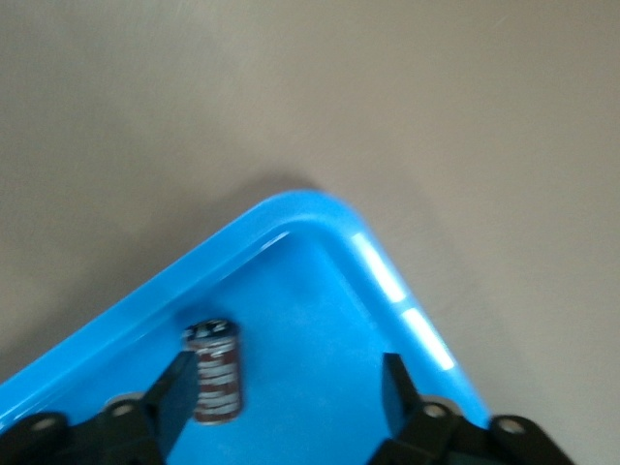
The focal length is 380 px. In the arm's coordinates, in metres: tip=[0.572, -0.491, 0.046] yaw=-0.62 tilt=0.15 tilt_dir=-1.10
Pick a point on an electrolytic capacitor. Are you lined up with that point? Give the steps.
Electrolytic capacitor: at (215, 370)
Going straight down, the gripper lands at: (283, 335)
Gap right in the image ~ -0.033 m
Gap up in the image ~ -0.002 m
Image right, in the arm's axes = (cos(yaw), sin(yaw)) = (cos(-0.62), sin(-0.62)) = (0.814, -0.581)
Image up, in the arm's axes = (-sin(yaw), cos(yaw)) = (0.581, 0.814)
Move = gap right * image right + gap up * image up = -0.033 * (0.814, -0.581) + (-0.002) * (0.581, 0.814) = (-0.028, 0.018) m
Target = tip + move = (0.572, -0.491) + (-0.028, 0.018) = (0.544, -0.473) m
Distance to move = sqrt((-0.028)**2 + 0.018**2) = 0.033 m
Lined up (within 0.02 m)? 0.033 >= 0.02, so no
